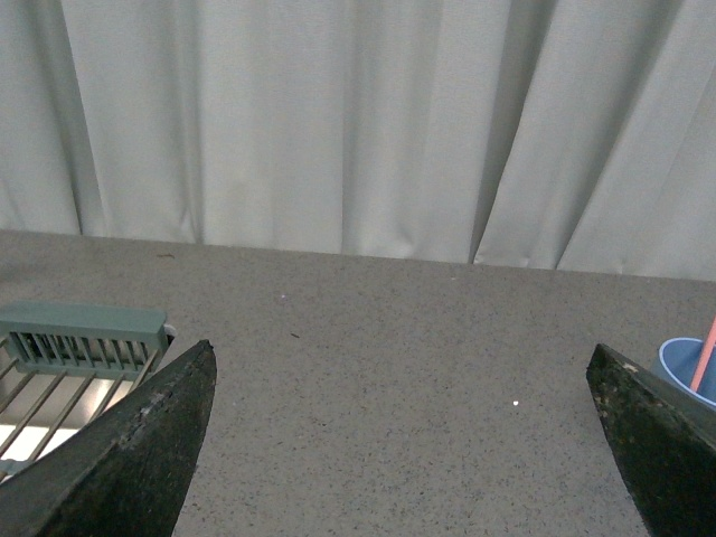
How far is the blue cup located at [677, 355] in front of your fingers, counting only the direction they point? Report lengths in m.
Approximately 0.224 m.
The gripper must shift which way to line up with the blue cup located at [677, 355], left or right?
right
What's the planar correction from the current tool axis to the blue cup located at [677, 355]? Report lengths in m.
Right 0.272 m and down 0.186 m.
